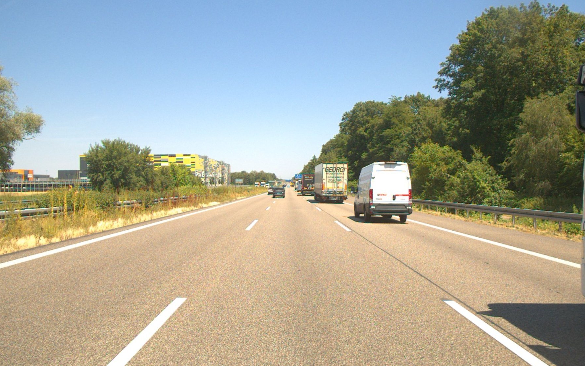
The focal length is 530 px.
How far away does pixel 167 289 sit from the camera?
8186 mm

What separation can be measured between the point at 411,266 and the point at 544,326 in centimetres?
463

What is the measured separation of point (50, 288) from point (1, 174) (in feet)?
203

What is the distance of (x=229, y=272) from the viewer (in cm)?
978

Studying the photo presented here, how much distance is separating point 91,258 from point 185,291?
4504 millimetres

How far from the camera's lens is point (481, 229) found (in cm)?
2083

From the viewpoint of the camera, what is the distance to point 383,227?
20968mm

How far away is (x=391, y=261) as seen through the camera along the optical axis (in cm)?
1129

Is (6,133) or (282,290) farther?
(6,133)

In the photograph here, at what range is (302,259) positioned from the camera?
1165 centimetres

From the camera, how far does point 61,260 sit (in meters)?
11.2

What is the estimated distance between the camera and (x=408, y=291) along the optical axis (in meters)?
8.06

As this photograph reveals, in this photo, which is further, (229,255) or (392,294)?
(229,255)

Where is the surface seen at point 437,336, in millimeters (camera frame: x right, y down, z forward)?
(1566, 1582, 5712)

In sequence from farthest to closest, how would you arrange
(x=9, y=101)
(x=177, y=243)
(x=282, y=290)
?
(x=9, y=101) > (x=177, y=243) > (x=282, y=290)

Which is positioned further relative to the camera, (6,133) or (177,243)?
(6,133)

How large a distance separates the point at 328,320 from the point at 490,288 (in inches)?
134

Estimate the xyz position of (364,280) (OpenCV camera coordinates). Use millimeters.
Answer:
(1243, 1602, 9153)

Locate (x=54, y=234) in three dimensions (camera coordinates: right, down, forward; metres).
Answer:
(-6.91, 1.42, 15.54)

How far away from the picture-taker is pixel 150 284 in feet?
28.2

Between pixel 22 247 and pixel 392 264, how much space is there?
9.05 metres

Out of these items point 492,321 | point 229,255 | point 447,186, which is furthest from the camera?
point 447,186

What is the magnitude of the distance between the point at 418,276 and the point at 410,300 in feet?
6.61
